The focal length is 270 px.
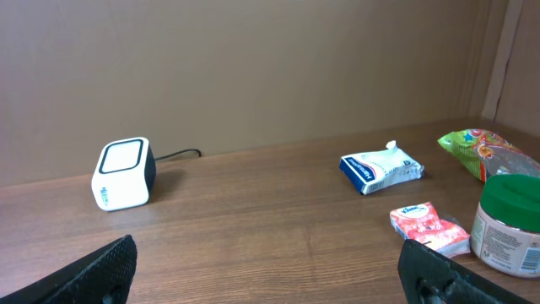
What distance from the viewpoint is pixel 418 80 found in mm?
613

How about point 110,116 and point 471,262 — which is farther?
point 110,116

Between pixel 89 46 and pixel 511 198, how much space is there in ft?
2.256

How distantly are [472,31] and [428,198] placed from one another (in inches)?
16.59

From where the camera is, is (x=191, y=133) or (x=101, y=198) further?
(x=191, y=133)

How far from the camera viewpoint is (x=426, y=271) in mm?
79

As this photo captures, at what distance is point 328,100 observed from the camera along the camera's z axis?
2.017 ft

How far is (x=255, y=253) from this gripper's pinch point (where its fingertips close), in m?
0.269

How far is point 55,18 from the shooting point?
0.506m

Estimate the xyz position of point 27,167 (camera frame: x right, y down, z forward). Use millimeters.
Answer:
(-551, 38, 622)

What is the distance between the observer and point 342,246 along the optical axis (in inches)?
13.35

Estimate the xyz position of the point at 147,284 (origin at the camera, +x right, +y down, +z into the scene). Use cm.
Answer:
(-14.3, 15.8, 32.3)

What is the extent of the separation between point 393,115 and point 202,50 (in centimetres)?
45.4

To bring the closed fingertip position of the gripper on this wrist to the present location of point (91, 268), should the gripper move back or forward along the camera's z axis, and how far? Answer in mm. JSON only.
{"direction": "back", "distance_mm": 24}

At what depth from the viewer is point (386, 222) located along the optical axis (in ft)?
1.203

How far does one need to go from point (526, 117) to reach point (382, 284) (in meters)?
0.539

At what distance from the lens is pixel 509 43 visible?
574 millimetres

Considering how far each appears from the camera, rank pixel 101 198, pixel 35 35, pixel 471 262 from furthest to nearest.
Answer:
pixel 35 35 > pixel 101 198 > pixel 471 262

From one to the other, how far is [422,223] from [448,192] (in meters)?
0.125

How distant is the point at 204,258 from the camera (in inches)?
13.75

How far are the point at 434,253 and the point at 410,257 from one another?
0.010m

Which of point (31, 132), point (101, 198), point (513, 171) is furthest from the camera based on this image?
point (31, 132)

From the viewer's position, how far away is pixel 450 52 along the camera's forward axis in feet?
1.946

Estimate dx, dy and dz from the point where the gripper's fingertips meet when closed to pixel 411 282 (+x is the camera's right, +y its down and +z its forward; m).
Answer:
(0.046, 0.007, -0.008)

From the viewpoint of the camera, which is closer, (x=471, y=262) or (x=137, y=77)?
(x=471, y=262)

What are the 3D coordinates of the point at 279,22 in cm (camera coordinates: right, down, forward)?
(2.4, -25.5, 54.1)

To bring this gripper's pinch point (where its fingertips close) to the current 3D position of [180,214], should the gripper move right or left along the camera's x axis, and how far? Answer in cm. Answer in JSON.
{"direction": "left", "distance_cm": 14.1}
